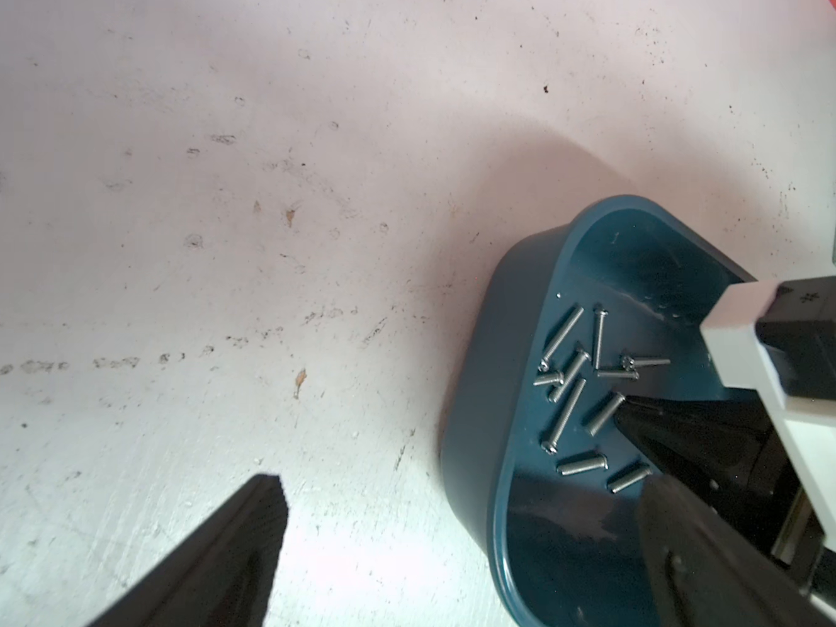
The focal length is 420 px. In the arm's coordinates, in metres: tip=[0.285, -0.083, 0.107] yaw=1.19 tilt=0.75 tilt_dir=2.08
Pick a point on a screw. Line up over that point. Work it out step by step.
Screw: at (576, 391)
Spot straight below the gripper: (341, 408)
Offset right in the picture ≈ 0.132 m
Offset up in the picture ≈ -0.006 m (measured in the arm's xy plane; from this camera angle, the point appears above the landing spot)
Picture right, in the arm's axes = (cos(yaw), sin(yaw)) = (cos(1.19), sin(1.19)) = (0.372, 0.928)
Picture up, in the arm's axes = (-sin(yaw), cos(yaw)) = (-0.928, 0.372)
Move = offset right * picture right + offset up * picture up = 0.132 * (0.372, 0.928) + (-0.006) * (-0.928, 0.372) = (0.055, 0.120) m
New position = tip + move = (0.285, -0.083) + (0.055, 0.120) = (0.340, 0.037) m
Length of the move = sqrt(0.055^2 + 0.120^2) = 0.132 m
Already lined up (within 0.02 m)? 0.132 >= 0.02, so no
